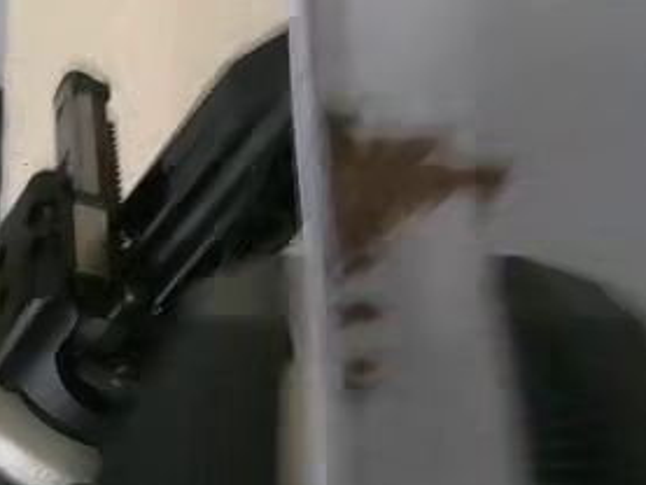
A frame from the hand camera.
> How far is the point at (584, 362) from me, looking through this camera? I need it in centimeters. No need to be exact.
8 centimeters
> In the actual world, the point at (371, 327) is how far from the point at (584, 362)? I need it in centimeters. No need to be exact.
3 centimeters
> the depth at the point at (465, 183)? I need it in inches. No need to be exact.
5 inches
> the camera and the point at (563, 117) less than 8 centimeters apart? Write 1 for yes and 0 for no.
0
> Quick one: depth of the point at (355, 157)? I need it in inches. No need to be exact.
5 inches
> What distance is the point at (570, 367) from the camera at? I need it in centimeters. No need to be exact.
8 centimeters
